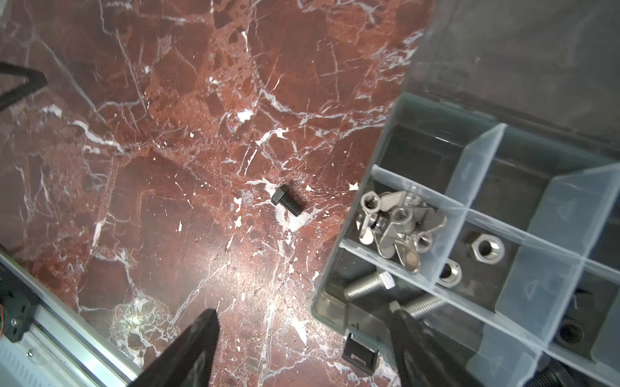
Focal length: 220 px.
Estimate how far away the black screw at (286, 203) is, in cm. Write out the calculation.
True size ≈ 3.2 cm
Edge pixels: (277, 190), (294, 215)
Size in pixels = sqrt((294 - 277)^2 + (215 - 190)^2) = 30 px
Distance = focal length * true size / size in pixels = 220 * 3.2 / 30 = 23.5 cm
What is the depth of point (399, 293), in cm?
21.7
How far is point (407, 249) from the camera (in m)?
0.196
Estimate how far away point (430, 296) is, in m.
0.201
